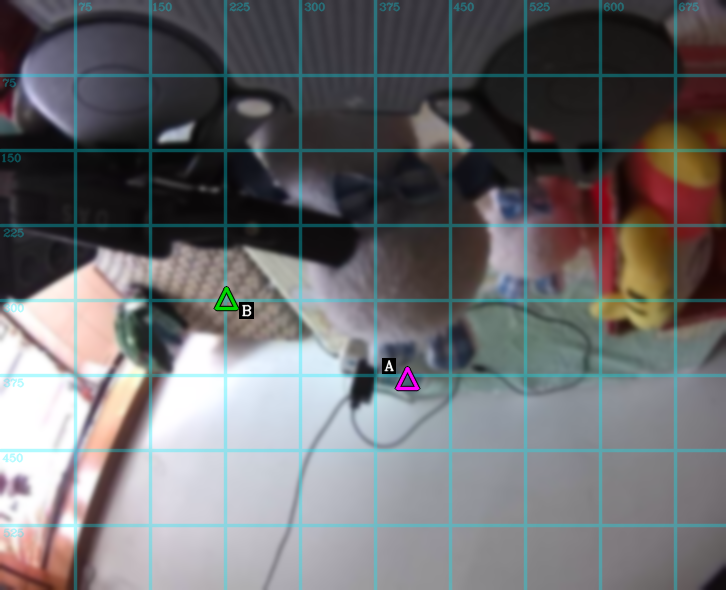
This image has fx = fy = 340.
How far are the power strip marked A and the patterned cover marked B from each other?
532 mm
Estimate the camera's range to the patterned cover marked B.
855 mm
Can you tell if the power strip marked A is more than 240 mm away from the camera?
yep
